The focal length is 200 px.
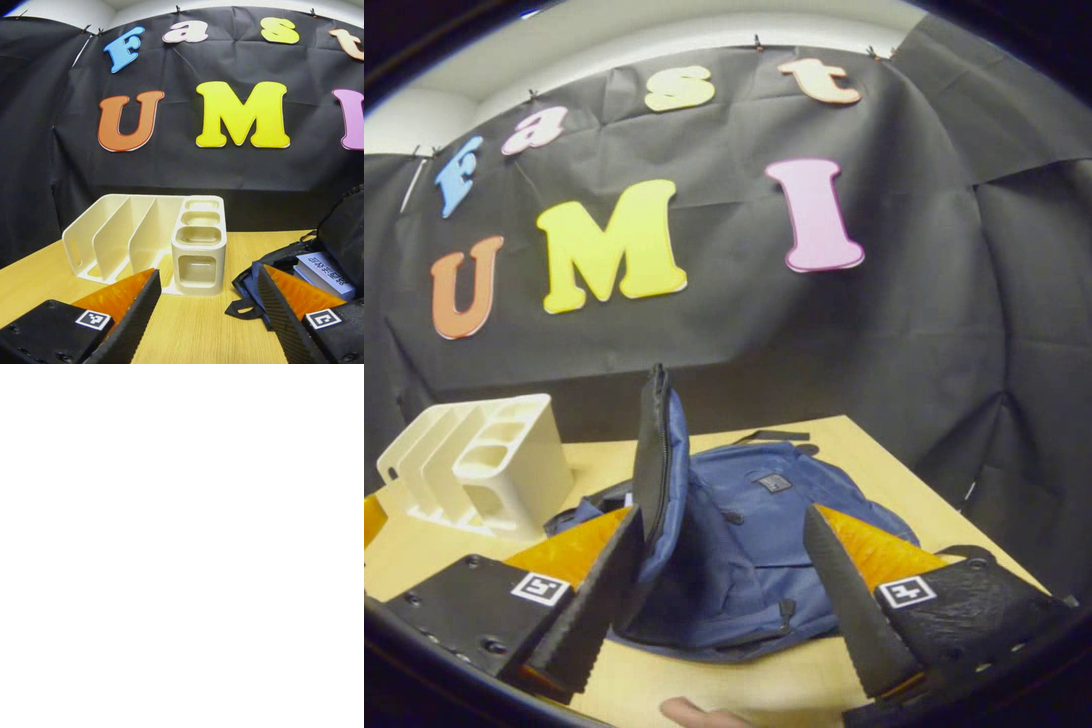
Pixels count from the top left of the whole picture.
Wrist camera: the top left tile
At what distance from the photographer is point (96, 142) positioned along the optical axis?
30.65 inches

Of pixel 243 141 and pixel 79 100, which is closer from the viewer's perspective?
pixel 243 141

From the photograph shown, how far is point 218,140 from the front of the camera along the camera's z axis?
67.3 centimetres

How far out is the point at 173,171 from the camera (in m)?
0.715

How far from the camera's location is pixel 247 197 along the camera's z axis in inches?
25.60

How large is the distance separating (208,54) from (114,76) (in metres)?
0.441

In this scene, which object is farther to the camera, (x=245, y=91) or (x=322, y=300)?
(x=245, y=91)

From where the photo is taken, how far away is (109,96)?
2.513 ft

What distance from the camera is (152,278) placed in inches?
4.81

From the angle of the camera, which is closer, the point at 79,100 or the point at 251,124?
the point at 251,124

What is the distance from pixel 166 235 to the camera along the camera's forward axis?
516 millimetres

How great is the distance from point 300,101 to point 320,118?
0.105 m

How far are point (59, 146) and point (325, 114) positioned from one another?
116.6 centimetres

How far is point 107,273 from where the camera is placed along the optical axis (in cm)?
36.5

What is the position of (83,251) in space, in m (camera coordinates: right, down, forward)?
(-0.242, 0.182, 0.398)

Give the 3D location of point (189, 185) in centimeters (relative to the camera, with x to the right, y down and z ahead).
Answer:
(2.6, 1.5, 69.9)

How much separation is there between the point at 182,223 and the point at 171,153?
0.395 metres
